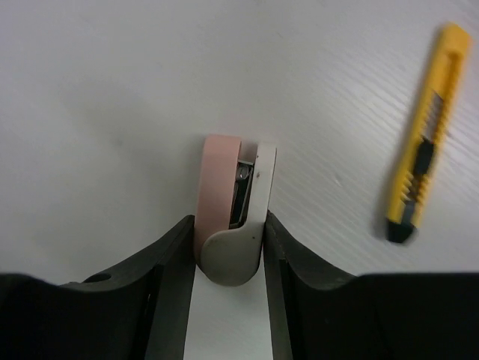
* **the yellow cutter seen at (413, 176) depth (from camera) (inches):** 5
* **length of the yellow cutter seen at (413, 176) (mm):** 102
